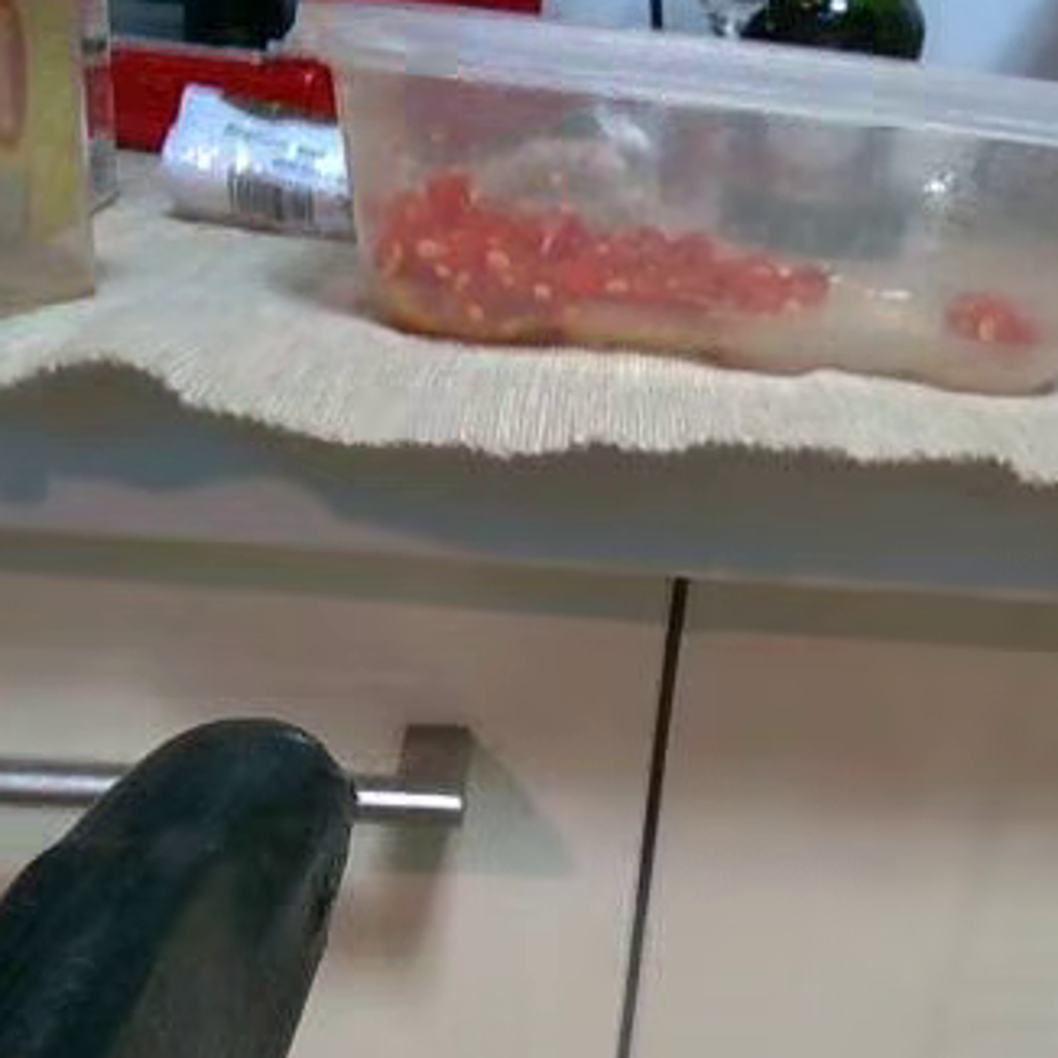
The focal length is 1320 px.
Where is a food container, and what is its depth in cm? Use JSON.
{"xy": [660, 193], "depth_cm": 25.7}
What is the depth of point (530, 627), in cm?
28.6
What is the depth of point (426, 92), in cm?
24.3
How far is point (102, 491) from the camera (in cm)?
24.5
